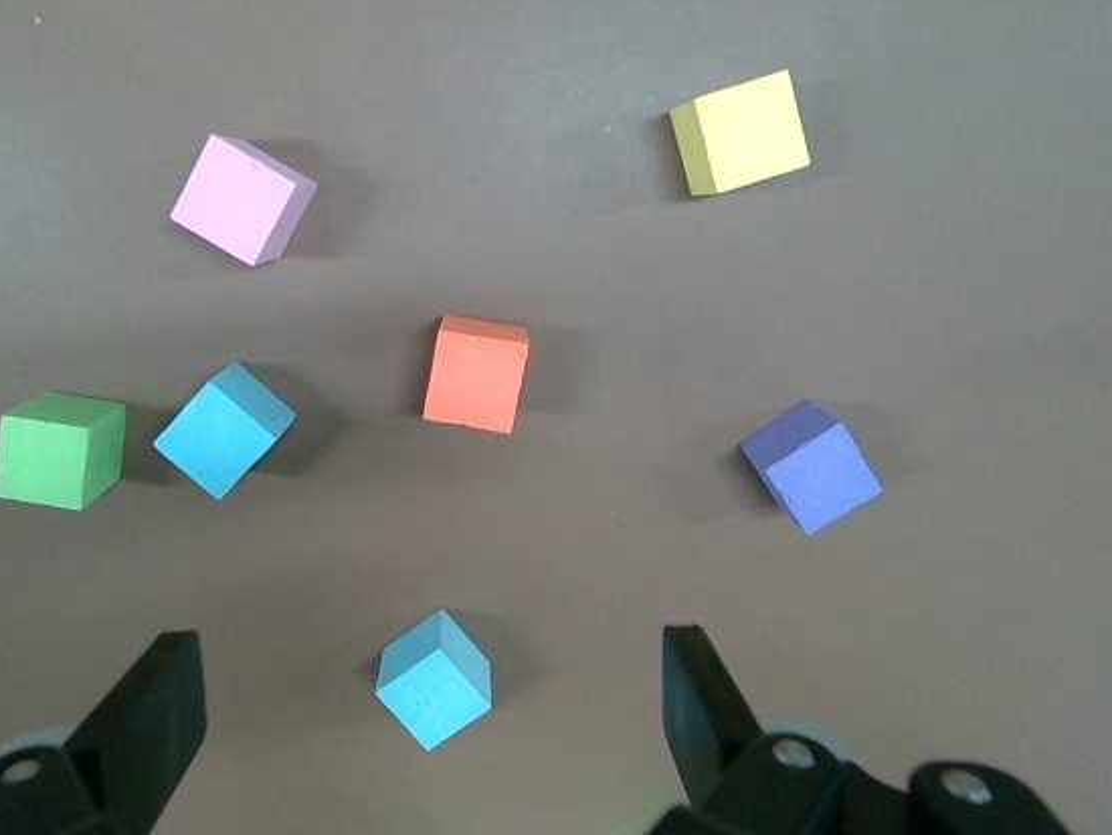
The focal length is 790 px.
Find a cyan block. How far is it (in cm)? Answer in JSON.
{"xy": [431, 678], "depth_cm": 56.1}
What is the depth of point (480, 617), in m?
0.608
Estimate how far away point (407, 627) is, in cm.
61.0
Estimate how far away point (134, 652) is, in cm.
61.3
